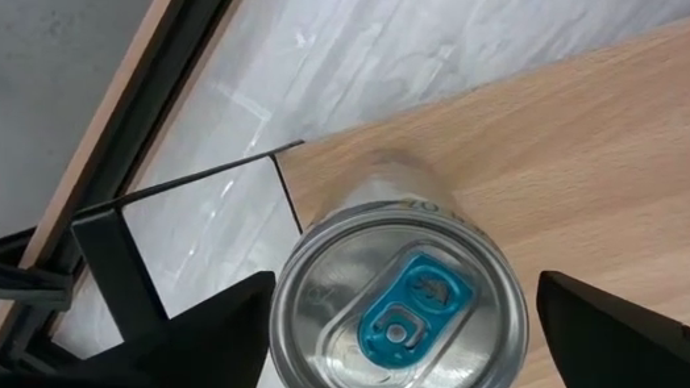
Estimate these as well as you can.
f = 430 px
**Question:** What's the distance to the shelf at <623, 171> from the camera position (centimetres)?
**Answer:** 18.8 cm

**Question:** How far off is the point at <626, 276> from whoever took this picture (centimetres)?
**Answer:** 19.6 cm

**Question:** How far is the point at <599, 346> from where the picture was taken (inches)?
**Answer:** 3.1 in

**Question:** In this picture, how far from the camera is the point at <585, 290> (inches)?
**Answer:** 3.5 in

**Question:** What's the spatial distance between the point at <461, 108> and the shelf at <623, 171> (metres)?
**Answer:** 0.080 m

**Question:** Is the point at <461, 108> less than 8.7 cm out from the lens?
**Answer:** Nope

